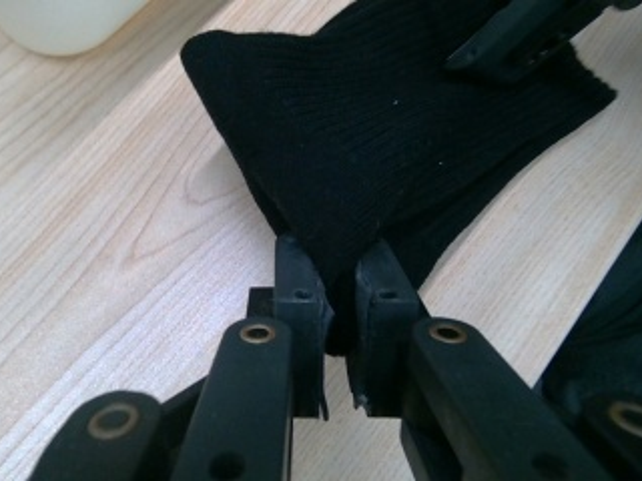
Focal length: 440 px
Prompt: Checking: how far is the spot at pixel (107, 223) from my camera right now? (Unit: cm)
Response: ~14.8 centimetres

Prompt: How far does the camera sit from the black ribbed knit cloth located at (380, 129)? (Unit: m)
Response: ~0.118 metres

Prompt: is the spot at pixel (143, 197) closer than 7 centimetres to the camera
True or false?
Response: false

